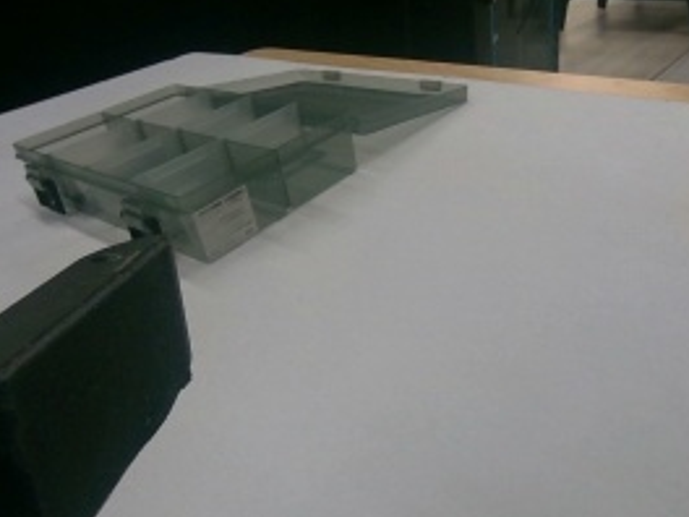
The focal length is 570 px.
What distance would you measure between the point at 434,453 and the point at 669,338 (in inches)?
3.98

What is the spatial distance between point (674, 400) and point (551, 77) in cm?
44.0

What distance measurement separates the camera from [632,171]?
0.315 metres

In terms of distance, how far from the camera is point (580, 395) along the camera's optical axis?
0.189 meters

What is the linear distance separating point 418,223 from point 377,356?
0.105 metres

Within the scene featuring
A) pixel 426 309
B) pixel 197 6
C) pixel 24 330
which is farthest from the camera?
pixel 197 6

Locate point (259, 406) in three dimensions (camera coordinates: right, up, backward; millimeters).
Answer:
(-31, -56, -220)

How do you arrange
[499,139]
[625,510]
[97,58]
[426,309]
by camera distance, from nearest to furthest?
[625,510]
[426,309]
[499,139]
[97,58]

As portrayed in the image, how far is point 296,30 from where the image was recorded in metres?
1.262

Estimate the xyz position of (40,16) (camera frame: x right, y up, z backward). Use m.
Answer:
(-0.447, 0.359, -0.914)

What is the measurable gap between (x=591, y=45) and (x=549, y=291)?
125.00 inches

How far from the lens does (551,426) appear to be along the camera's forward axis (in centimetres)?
18.1

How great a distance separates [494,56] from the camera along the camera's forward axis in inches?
67.64

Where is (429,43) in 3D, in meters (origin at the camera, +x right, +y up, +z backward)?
(0.244, 0.614, -1.602)

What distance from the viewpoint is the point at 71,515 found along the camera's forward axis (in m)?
0.068

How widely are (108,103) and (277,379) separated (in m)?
0.504

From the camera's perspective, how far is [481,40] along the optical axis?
1640mm

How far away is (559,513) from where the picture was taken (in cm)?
15.7

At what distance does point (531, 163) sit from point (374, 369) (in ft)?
0.639

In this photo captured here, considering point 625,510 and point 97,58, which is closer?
point 625,510

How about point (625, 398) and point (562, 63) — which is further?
point (562, 63)

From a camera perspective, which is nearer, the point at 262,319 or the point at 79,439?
the point at 79,439

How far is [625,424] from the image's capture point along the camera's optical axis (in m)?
0.175
